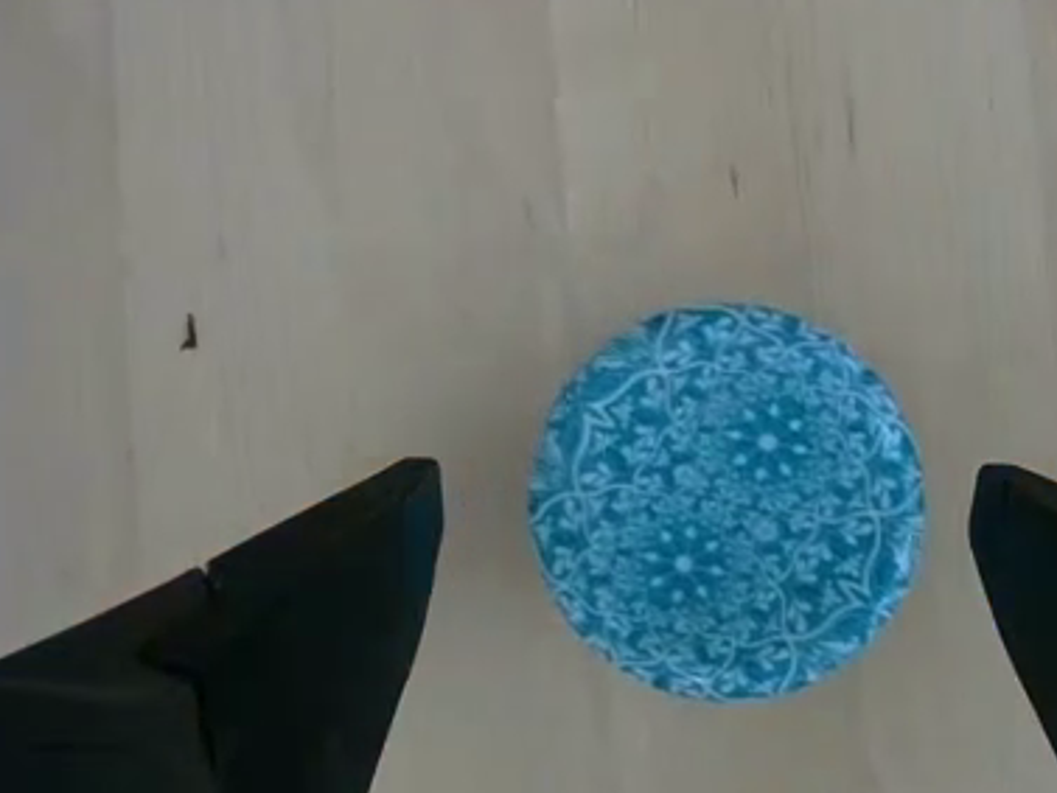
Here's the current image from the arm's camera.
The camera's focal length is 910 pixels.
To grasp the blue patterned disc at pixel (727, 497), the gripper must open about 2.4 inches.
